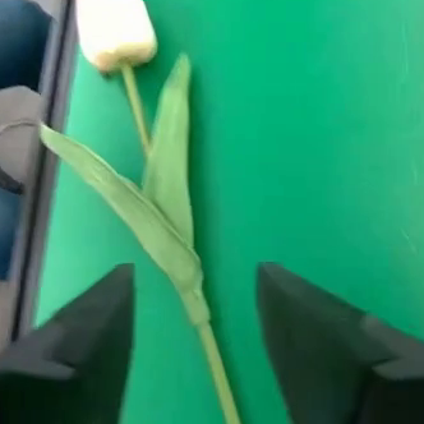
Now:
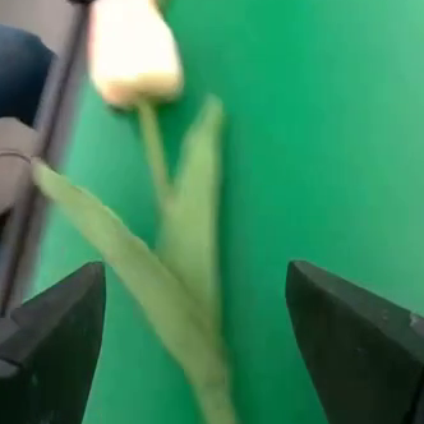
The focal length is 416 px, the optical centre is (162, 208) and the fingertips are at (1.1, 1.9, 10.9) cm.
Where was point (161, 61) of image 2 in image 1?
[136, 27]
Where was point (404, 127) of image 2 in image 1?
[342, 71]
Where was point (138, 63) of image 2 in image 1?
[114, 31]
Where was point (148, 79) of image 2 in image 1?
[127, 44]
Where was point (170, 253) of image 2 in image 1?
[150, 186]
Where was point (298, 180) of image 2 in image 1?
[256, 125]
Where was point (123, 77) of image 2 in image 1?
[105, 44]
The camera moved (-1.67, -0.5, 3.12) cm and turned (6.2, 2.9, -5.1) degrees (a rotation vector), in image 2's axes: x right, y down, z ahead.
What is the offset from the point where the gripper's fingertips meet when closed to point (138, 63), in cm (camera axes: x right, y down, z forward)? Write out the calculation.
In image 1: (114, 31)
Lens distortion: small
Corrected for the turn = (114, 31) rotated by (-6.2, -2.9, 5.1) degrees = (108, 77)
Parallax in x = 108 - 138 = -30 px
Pixels from centre = 108 - 162 = -54 px
Depth = (focal length × move right - pixels from centre × move ahead) / parallax = (416 × (-1.67) - (-54) × 3.12) / (-30) = (-694.72 - (-168.48)) / (-30) = -526.24 / (-30) = 17.5 cm
Right of the camera = (x - centre x) × depth / focal length = (138 - 162) × 17.5 / 416 = -1.0 cm
Down from the camera = (y - centre y) × depth / focal length = (63 - 208) × 17.5 / 416 = -6.1 cm
Offset = (right, down, depth) - fingertips = (-1.0, -6.1, 17.5) - (1.1, 1.9, 10.9) = (-2.1, -8.0, 6.6) cm
If I closed now, would that point be between the fingertips? no
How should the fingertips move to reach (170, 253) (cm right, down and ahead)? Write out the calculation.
In image 1: (150, 186)
Lens distortion: small
Corrected for the turn = (150, 186) rotated by (-6.2, -2.9, 5.1) degrees = (129, 229)
Parallax in x = 129 - 170 = -41 px
Pixels from centre = 129 - 162 = -33 px
Depth = (focal length × move right - pixels from centre × move ahead) / parallax = (416 × (-1.67) - (-33) × 3.12) / (-41) = (-694.72 - (-102.96)) / (-41) = -591.76 / (-41) = 14.4 cm
Right of the camera = (x - centre x) × depth / focal length = (170 - 162) × 14.4 / 416 = 0.3 cm
Down from the camera = (y - centre y) × depth / focal length = (253 - 208) × 14.4 / 416 = 1.6 cm
Offset = (right, down, depth) - fingertips = (0.3, 1.6, 14.4) - (1.1, 1.9, 10.9) = (-0.8, -0.3, 3.5) cm
If I closed now, would that point be between the fingertips? no
